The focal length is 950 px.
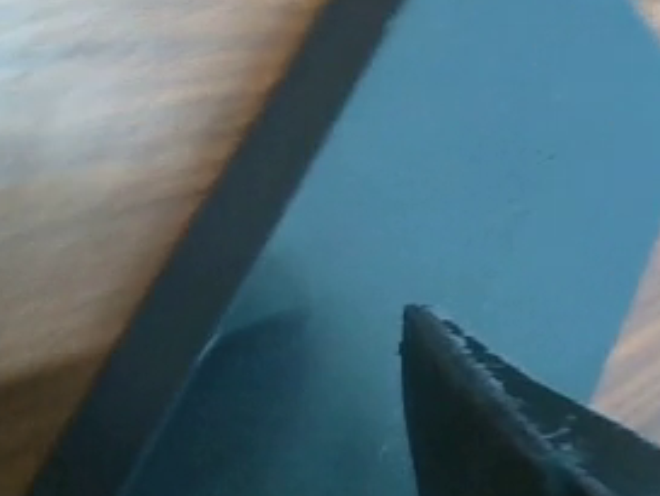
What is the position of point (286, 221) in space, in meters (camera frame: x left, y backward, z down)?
(0.007, -0.157, -0.005)

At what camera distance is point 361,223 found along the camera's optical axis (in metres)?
0.168

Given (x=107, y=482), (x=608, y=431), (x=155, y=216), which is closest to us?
(x=608, y=431)

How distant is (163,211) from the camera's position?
170 millimetres

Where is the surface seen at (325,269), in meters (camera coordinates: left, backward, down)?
(0.001, -0.164, 0.004)

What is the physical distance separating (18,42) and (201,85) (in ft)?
0.120

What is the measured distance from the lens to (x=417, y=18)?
172 millimetres

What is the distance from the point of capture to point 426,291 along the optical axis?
181 millimetres

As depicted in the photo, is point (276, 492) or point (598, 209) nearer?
point (276, 492)

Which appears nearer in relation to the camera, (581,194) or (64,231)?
(64,231)

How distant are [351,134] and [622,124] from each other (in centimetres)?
8.2

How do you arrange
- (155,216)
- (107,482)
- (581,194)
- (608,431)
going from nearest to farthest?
(608,431) < (107,482) < (155,216) < (581,194)

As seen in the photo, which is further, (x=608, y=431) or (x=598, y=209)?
(x=598, y=209)

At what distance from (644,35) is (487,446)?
0.149 m

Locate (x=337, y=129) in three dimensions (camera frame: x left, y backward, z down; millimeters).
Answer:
(-1, -163, -21)

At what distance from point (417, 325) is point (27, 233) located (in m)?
0.067

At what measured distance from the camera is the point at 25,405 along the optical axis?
0.157m

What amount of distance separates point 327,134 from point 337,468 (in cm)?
5.9

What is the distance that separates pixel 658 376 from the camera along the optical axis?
286mm

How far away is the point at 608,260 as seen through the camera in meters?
0.219

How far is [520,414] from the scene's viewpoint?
10.0 cm

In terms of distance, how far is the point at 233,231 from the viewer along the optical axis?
0.164 m

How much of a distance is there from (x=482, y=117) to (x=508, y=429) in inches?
3.99
